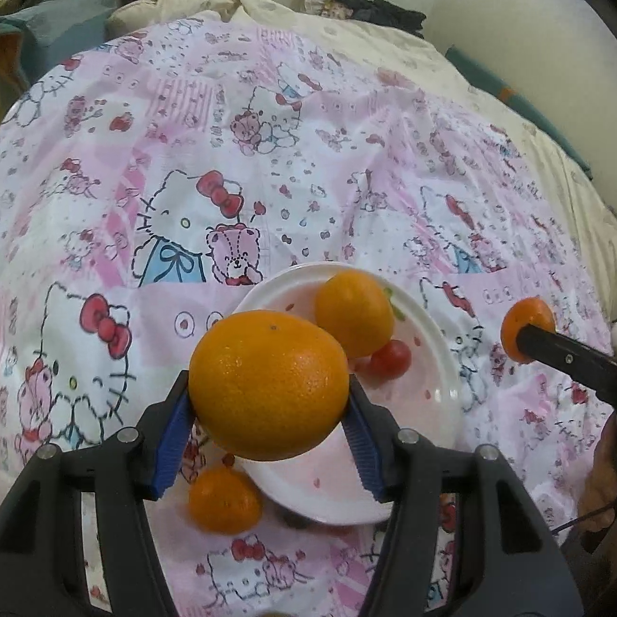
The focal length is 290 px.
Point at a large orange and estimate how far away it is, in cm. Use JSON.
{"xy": [269, 378], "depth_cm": 9.0}
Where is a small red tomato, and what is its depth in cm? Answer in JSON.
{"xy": [390, 363], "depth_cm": 20.6}
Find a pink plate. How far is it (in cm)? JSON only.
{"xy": [319, 485], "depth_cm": 16.3}
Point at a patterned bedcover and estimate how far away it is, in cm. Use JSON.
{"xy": [195, 157], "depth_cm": 27.7}
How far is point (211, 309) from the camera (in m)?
0.205
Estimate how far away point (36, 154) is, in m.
0.203
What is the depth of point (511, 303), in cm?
27.0
